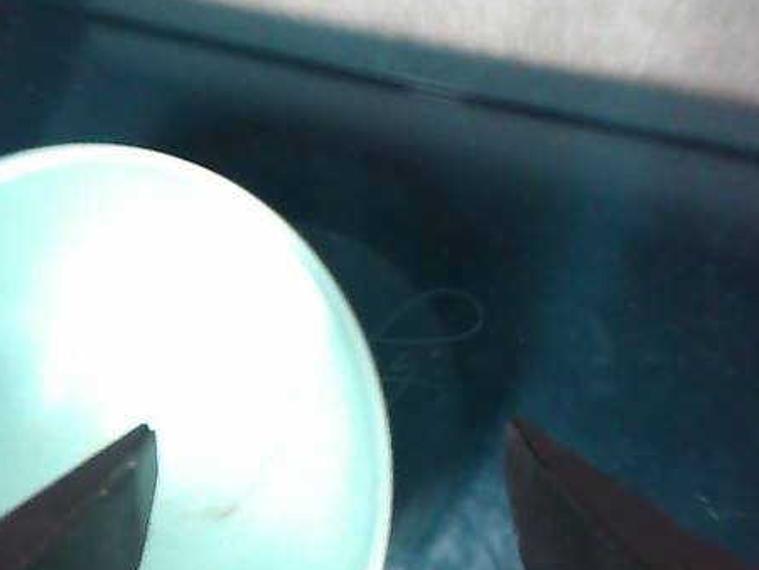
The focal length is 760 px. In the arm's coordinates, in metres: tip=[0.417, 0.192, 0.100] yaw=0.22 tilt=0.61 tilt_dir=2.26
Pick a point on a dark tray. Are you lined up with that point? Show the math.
Dark tray: at (608, 262)
Spot straight below the gripper: (361, 440)
Error right in the image ~ 0.047 m
Error up in the image ~ 0.040 m
Image right, in the arm's axes = (cos(yaw), sin(yaw)) = (cos(0.22), sin(0.22)) = (0.976, 0.218)
Image up, in the arm's axes = (-sin(yaw), cos(yaw)) = (-0.218, 0.976)
Move = error right * image right + error up * image up = 0.047 * (0.976, 0.218) + 0.040 * (-0.218, 0.976) = (0.037, 0.049) m
New position = tip + move = (0.417, 0.192) + (0.037, 0.049) = (0.454, 0.241) m
Distance to move = sqrt(0.037**2 + 0.049**2) = 0.061 m
Lined up (within 0.02 m)? 0.061 >= 0.02, so no
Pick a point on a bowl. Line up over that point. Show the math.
Bowl: at (71, 295)
Spot straight below the gripper: (361, 440)
Error right in the image ~ -0.079 m
Error up in the image ~ 0.032 m
Image right, in the arm's axes = (cos(yaw), sin(yaw)) = (cos(0.22), sin(0.22)) = (0.976, 0.218)
Image up, in the arm's axes = (-sin(yaw), cos(yaw)) = (-0.218, 0.976)
Move = error right * image right + error up * image up = -0.079 * (0.976, 0.218) + 0.032 * (-0.218, 0.976) = (-0.084, 0.014) m
New position = tip + move = (0.417, 0.192) + (-0.084, 0.014) = (0.333, 0.206) m
Distance to move = sqrt((-0.084)**2 + 0.014**2) = 0.085 m
Already lined up (within 0.02 m)? 0.085 >= 0.02, so no
